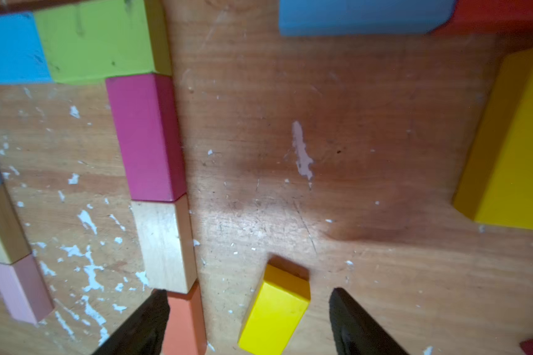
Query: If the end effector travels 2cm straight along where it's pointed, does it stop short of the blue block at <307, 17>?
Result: Yes.
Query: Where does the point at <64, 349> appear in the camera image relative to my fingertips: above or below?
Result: Below.
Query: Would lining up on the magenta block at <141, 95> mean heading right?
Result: No.
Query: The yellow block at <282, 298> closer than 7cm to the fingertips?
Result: Yes.
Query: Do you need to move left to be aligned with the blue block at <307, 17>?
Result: No.
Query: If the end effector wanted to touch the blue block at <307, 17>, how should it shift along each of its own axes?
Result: 2.1cm right, 10.5cm up, 3.5cm forward.
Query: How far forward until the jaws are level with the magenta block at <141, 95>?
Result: 4.8cm.
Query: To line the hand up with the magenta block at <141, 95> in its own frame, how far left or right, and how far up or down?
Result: 5.5cm left, 7.8cm up.
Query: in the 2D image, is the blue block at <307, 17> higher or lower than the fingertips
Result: Higher.
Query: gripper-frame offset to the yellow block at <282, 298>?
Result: 1.8cm right, 2.2cm down, 1.8cm forward.
